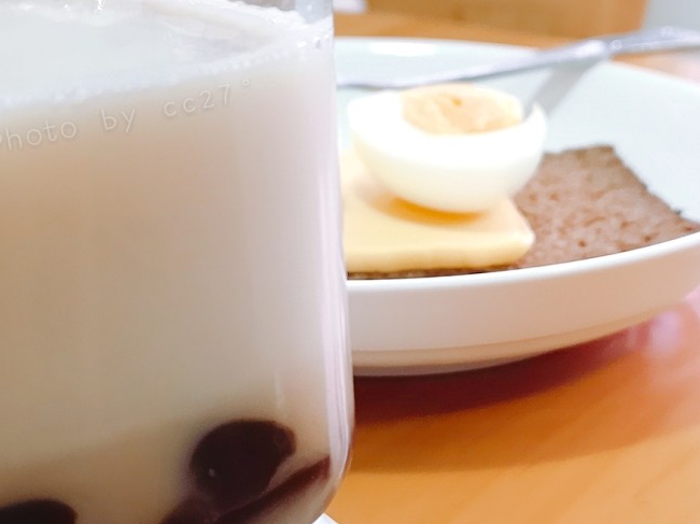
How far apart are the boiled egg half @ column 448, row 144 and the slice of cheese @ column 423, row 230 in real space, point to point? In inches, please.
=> 1.2 inches
